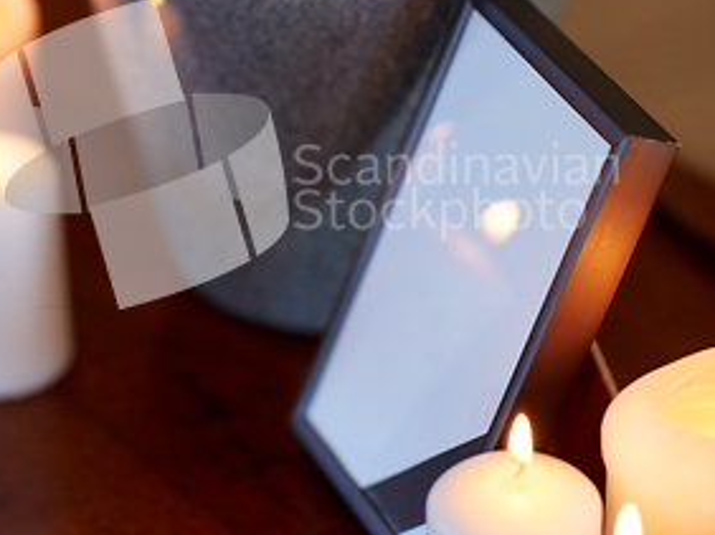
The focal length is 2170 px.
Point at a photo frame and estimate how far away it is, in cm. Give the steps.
Position in the image: (480, 262)
Edges: (368, 526), (571, 44)
Apparent size = sqrt((571 - 368)**2 + (526 - 44)**2) = 523 px
True size ~ 17.1 cm
Depth = focal length * true size / apparent size = 2170 * 17.1 / 523 = 71.0 cm
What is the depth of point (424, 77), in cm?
76.0
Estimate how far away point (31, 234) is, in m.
0.765
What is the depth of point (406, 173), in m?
0.749
